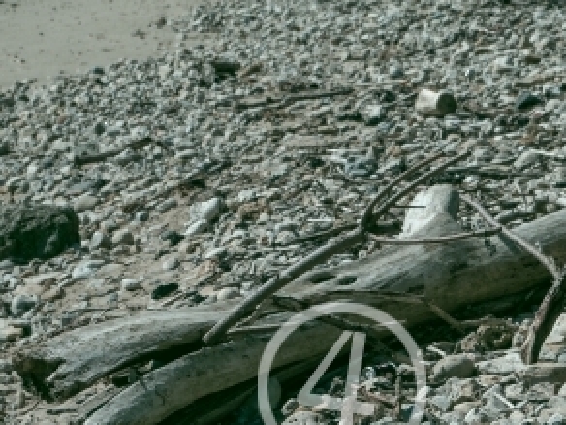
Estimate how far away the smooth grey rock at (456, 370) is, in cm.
548.4
